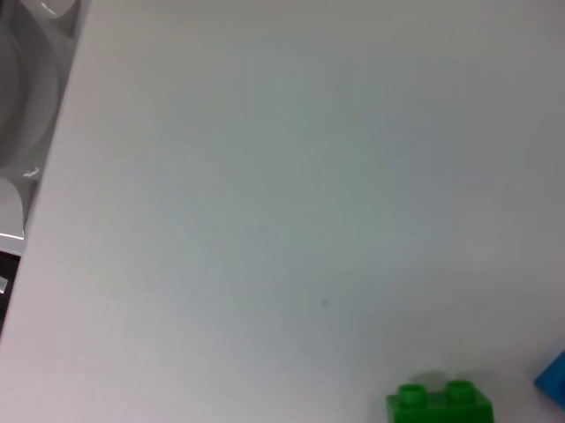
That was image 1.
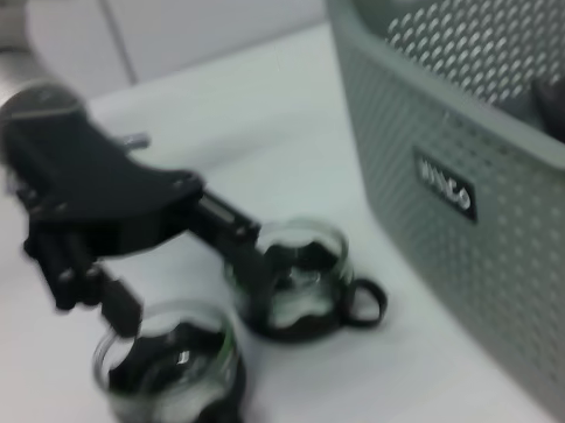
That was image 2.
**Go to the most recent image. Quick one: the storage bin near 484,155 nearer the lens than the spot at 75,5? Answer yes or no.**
Yes.

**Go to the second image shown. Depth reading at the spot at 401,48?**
487 mm.

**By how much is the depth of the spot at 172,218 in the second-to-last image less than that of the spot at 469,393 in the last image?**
174 mm.

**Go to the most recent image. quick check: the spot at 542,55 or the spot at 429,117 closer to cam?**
The spot at 429,117.

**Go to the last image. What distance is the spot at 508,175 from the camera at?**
274 mm.

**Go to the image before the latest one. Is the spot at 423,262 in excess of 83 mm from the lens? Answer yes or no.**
Yes.

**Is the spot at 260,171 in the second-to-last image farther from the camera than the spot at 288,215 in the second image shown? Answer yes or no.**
No.

